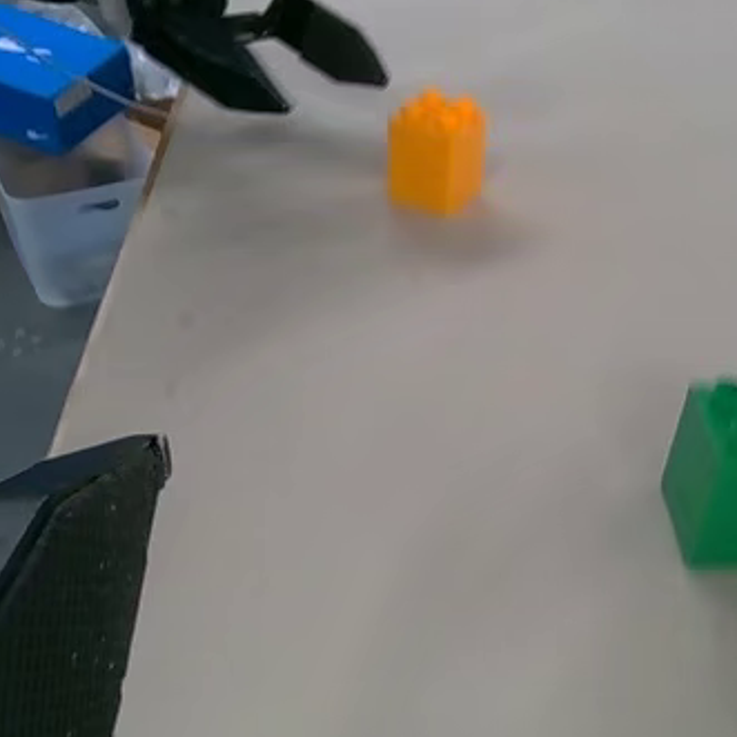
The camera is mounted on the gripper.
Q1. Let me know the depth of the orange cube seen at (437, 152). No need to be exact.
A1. Roughly 35 centimetres.

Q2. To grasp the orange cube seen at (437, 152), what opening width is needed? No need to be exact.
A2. Roughly 4 centimetres.

